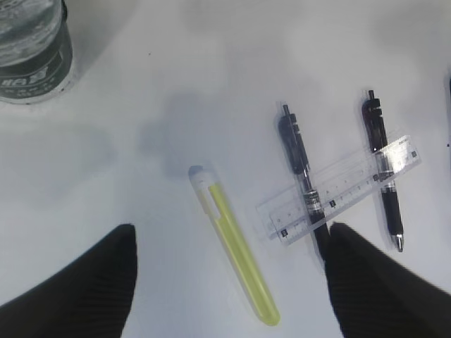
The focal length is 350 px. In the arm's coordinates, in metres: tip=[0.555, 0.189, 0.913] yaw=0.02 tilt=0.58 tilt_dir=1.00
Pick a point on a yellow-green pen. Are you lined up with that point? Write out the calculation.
Yellow-green pen: pixel (235, 251)
Going straight down, the gripper lands at: (165, 219)
Gap right in the picture ≈ 0.052 m
Gap up in the picture ≈ -0.024 m
Picture right, in the arm's axes = (cos(yaw), sin(yaw)) = (cos(0.02), sin(0.02)) = (1.000, 0.020)
Picture up, in the arm's axes = (-sin(yaw), cos(yaw)) = (-0.020, 1.000)
Move = gap right × picture right + gap up × picture up = 0.052 × (1.000, 0.020) + (-0.024) × (-0.020, 1.000) = (0.052, -0.023) m
Target = tip + move = (0.555, 0.189) + (0.052, -0.023) = (0.607, 0.166) m
Distance to move = √(0.052² + (-0.023)²) = 0.057 m
Lined up (within 0.02 m)? 0.057 ≥ 0.02, so no
